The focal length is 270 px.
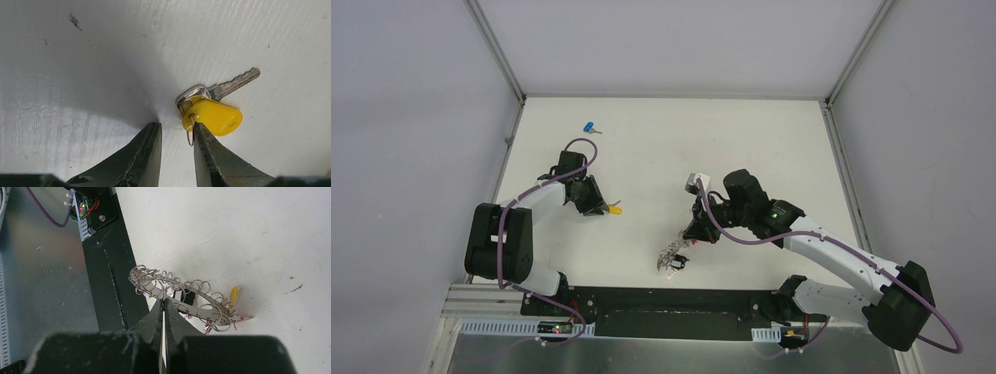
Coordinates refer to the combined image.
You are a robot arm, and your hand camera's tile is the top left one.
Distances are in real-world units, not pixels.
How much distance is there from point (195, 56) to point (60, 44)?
0.065 meters

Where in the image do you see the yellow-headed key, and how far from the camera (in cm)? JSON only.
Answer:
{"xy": [215, 114], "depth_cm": 16.0}

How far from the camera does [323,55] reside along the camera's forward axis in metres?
0.174

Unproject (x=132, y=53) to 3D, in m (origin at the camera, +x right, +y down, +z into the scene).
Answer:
(-0.015, -0.019, 0.128)

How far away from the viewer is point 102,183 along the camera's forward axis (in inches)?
2.72

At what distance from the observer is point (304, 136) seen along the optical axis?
0.222 meters

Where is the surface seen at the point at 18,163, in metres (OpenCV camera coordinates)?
(-0.076, 0.036, 0.140)

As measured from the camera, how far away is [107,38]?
4.74 inches

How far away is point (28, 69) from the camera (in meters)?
0.116

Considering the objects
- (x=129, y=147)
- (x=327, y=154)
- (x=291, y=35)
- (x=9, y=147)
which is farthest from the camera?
(x=327, y=154)

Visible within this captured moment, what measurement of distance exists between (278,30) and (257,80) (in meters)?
0.033

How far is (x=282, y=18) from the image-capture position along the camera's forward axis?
14.6cm

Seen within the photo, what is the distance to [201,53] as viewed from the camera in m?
0.141

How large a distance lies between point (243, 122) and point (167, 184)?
0.070m

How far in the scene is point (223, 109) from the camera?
0.160m

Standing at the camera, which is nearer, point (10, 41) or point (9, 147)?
point (10, 41)

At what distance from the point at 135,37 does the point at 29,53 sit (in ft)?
0.146

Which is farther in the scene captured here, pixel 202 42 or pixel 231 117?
pixel 231 117
